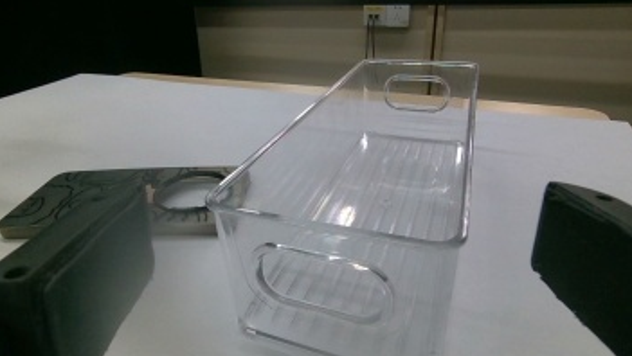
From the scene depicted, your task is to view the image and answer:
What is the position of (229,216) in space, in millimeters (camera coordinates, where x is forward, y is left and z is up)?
(154, 34, -15)

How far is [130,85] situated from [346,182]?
17.79 inches

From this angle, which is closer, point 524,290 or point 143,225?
point 143,225

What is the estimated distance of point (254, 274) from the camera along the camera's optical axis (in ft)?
0.54

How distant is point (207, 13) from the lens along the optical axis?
5.617 ft

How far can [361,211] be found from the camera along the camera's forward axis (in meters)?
0.27

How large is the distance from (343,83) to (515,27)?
132.6 cm

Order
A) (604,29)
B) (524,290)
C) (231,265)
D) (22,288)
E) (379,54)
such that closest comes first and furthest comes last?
(22,288)
(231,265)
(524,290)
(604,29)
(379,54)

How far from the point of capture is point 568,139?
1.175ft

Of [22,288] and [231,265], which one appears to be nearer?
[22,288]

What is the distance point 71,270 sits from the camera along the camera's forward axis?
0.06 m

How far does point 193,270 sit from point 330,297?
0.10 metres

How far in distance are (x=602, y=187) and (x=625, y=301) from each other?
0.28 meters

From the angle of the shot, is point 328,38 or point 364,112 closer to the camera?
point 364,112

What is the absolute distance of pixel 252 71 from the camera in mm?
1786

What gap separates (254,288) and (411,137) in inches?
9.68

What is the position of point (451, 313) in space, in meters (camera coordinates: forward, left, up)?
(0.195, -0.066, -0.067)

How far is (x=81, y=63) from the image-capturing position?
1.43 meters

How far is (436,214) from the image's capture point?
26.7 cm

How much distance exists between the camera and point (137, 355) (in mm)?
180

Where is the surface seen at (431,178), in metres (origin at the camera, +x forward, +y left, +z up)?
(0.306, -0.089, -0.001)

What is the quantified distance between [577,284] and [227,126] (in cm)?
38.9

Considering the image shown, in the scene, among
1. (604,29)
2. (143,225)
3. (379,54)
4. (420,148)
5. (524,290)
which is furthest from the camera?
(379,54)
